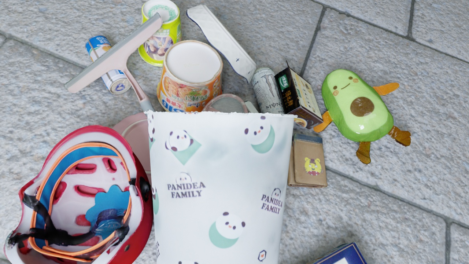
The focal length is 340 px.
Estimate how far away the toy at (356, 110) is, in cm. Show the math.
Endpoints: (314, 130), (408, 131)
Physical span ≈ 21.9 cm
Span in the image = √((408 - 314)² + (131 - 130)²) = 94 px
Depth = focal length × physical span / span in the image = 340 × 21.9 / 94 = 79.2 cm
